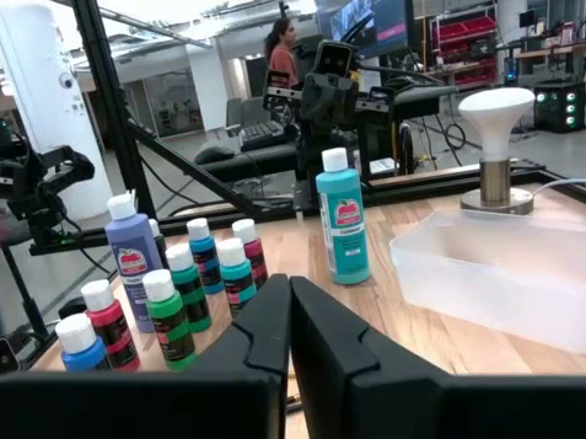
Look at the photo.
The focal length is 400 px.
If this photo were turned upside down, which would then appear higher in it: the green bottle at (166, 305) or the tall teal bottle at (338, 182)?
the green bottle

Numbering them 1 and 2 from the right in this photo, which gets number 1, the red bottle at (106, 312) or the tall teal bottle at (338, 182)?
the tall teal bottle

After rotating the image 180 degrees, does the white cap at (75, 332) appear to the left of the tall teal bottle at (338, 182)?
no

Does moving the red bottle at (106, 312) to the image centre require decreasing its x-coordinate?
no

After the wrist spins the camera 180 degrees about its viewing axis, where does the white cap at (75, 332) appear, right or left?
right

